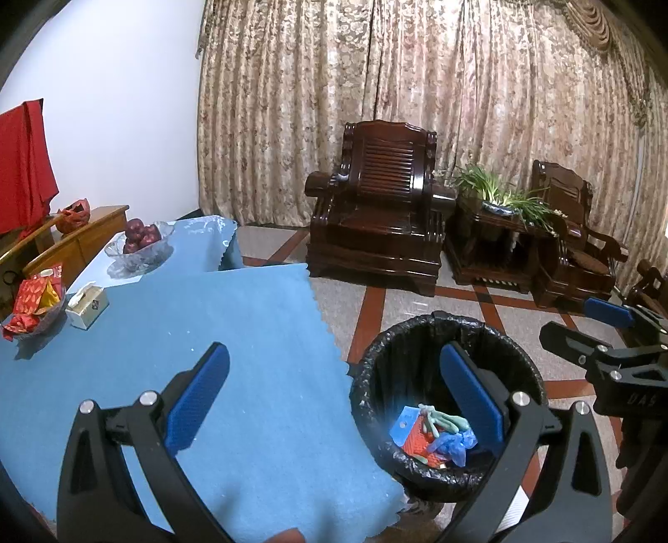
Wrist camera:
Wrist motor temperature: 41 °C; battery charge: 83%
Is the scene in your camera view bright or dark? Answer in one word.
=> Bright
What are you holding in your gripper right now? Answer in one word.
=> Nothing
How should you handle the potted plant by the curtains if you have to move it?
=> Hold it by its pot and keep it upright so the leaves aren't crushed and nothing spills.
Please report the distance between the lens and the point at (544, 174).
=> about 1.50 m
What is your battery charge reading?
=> My battery charge is at 83%.
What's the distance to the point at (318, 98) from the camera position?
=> about 1.86 m
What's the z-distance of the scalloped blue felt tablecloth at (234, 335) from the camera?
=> about 0.46 m
